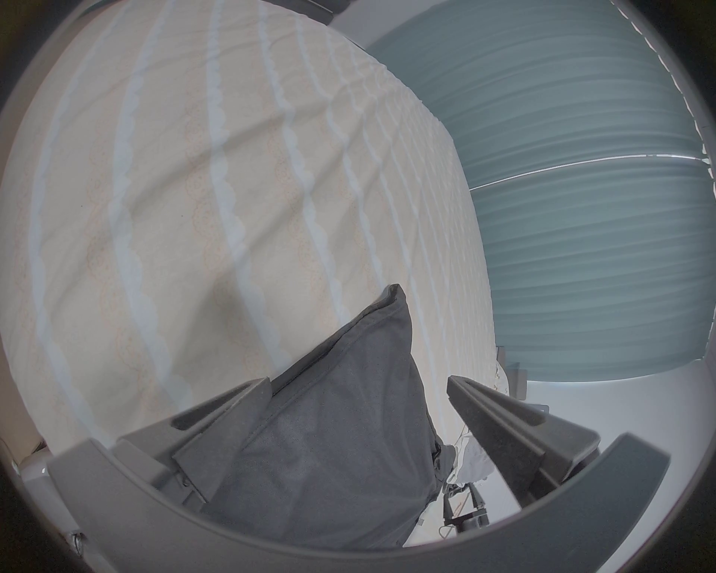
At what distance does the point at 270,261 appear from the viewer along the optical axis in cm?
14.9

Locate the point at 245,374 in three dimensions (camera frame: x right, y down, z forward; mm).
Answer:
(-84, 66, 125)

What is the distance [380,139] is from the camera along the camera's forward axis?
29.4cm

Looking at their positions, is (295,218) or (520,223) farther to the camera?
(520,223)

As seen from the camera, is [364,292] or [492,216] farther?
[492,216]

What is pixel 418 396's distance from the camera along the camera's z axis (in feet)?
0.929

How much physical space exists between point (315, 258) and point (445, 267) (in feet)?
1.218

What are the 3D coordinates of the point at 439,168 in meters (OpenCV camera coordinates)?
(0.272, -0.397, 0.555)

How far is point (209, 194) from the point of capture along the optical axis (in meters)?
0.114

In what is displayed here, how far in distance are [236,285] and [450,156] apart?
1.081 metres

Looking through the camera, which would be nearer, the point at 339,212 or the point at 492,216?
the point at 339,212

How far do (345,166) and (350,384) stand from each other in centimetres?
25.7

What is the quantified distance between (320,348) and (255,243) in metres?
0.108

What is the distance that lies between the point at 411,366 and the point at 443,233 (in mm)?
356

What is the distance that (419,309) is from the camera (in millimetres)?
327

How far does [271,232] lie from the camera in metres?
0.151

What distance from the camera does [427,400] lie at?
331 mm

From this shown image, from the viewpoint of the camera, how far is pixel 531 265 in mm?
1070

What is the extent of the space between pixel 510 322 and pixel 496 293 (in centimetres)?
28.6

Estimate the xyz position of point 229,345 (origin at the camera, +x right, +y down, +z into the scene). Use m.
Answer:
(-0.092, 0.042, 0.120)

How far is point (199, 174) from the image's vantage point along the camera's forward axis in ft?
0.349

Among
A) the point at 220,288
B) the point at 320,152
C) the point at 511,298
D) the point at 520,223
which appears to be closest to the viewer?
the point at 220,288

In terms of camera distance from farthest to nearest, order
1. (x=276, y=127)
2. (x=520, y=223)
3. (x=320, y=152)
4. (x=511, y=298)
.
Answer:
(x=511, y=298)
(x=520, y=223)
(x=320, y=152)
(x=276, y=127)
